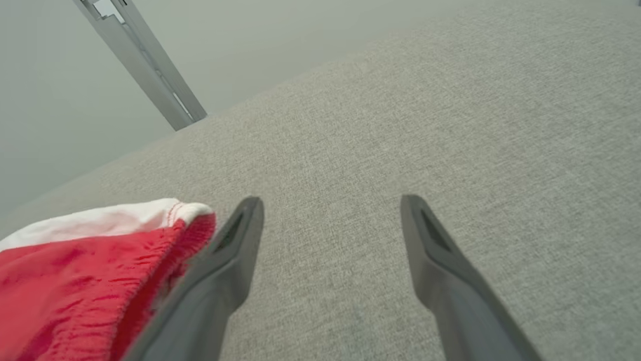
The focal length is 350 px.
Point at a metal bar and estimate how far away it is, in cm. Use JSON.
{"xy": [116, 26], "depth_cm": 55.8}
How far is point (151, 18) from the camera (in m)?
0.566
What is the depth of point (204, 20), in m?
0.583
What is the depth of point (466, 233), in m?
0.152
